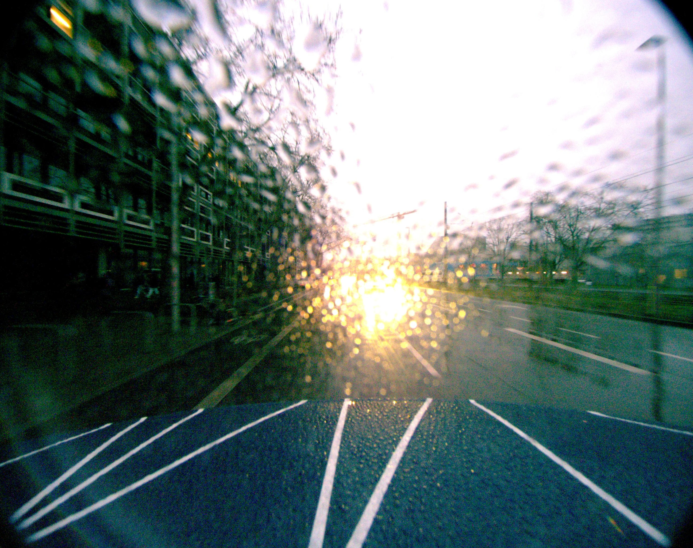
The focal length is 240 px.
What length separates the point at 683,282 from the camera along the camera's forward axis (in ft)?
99.6

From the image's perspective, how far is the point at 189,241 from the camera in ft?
72.8

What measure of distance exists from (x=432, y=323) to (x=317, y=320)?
4.28m

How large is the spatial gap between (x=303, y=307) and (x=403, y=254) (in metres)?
33.7

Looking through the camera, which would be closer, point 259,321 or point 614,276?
point 259,321

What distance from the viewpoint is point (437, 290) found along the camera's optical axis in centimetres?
2387

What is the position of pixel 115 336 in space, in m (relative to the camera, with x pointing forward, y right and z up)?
(6.93, -6.61, -1.70)

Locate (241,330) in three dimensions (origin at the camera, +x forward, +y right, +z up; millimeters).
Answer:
(8161, -3572, -1803)

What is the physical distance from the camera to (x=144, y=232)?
15709mm

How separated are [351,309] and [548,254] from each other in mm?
57555

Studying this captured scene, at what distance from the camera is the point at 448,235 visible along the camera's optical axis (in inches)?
1071

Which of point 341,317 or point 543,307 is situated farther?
point 543,307

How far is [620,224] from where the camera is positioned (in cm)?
4832

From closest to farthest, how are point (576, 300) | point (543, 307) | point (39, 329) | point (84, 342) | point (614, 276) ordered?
point (84, 342)
point (39, 329)
point (543, 307)
point (576, 300)
point (614, 276)

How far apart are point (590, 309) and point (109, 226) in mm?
23493

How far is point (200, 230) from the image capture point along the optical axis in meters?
24.0

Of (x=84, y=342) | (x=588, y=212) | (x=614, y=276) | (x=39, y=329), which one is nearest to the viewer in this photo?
(x=84, y=342)

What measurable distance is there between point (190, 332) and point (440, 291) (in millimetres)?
20639

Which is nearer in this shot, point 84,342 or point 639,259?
point 84,342

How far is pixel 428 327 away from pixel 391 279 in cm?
2902

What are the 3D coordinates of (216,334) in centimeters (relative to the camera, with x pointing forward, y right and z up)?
(741, -401, -175)

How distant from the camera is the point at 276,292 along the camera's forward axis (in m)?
23.2

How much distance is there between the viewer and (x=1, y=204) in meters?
9.15
